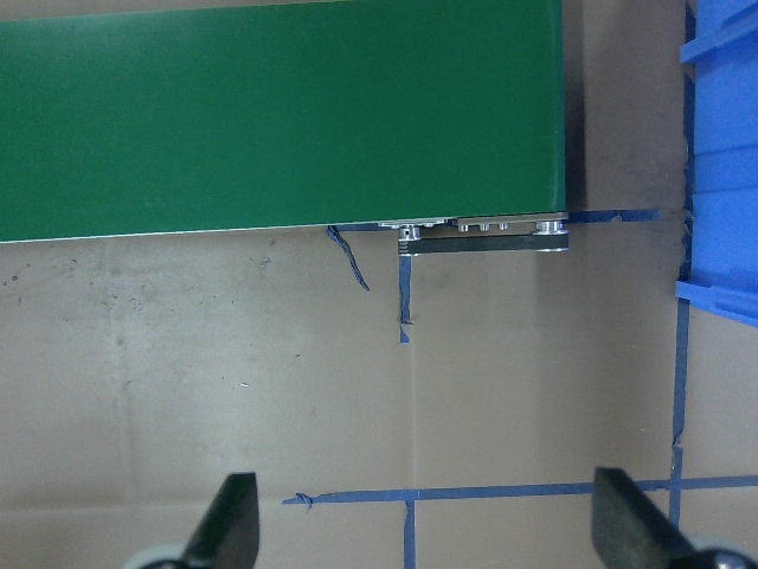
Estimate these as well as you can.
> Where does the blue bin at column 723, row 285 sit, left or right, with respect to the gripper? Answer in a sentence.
Measured against the claw, the blue bin at column 723, row 285 lies right.
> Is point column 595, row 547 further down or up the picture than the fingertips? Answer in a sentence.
Point column 595, row 547 is further down in the picture.
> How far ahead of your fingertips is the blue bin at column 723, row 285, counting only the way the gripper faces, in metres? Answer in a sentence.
Ignoring sideways offset, the blue bin at column 723, row 285 is ahead of the fingertips along the tool axis by 0.253 m.
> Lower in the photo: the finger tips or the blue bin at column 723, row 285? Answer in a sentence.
In the photo, the finger tips appear lower than the blue bin at column 723, row 285.
